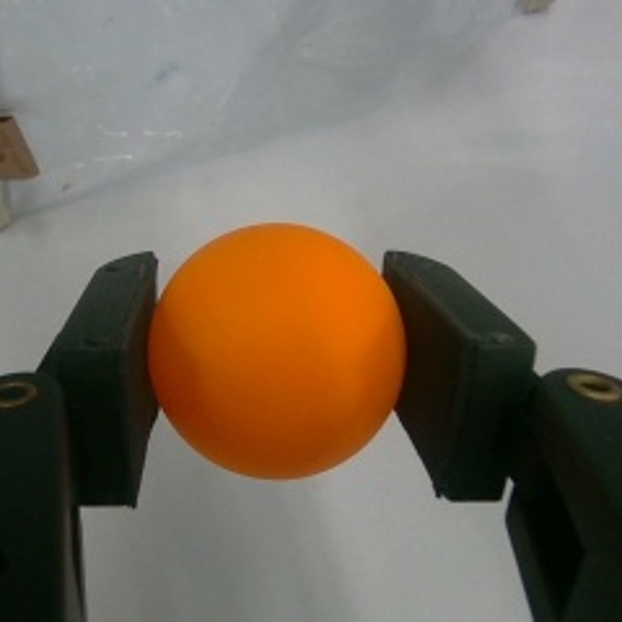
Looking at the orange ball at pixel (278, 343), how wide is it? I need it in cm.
4.1 cm

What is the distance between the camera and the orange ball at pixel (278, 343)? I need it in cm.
8.4 cm

